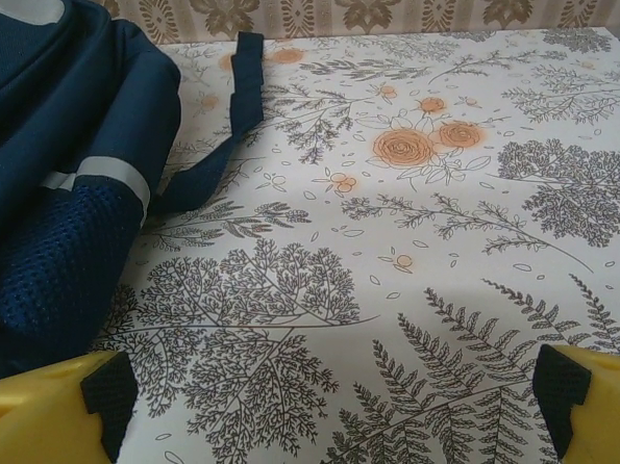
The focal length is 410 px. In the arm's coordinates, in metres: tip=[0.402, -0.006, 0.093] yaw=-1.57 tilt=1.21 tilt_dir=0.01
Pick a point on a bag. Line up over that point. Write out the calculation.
Bag: at (87, 104)
Going straight down, the gripper lands at: (342, 459)
Error right in the image: about -0.120 m
Error up in the image: about 0.141 m
Image right, in the arm's axes = (cos(yaw), sin(yaw)) = (cos(-1.57), sin(-1.57)) = (0.001, -1.000)
Image up, in the arm's axes = (-sin(yaw), cos(yaw)) = (1.000, 0.001)
Move = error right * image right + error up * image up = -0.120 * (0.001, -1.000) + 0.141 * (1.000, 0.001) = (0.141, 0.120) m
Target = tip + move = (0.402, -0.006) + (0.141, 0.120) = (0.543, 0.114) m
Length of the move = sqrt(0.141^2 + 0.120^2) = 0.185 m
Lined up to begin with (within 0.02 m)? 0.185 >= 0.02, so no
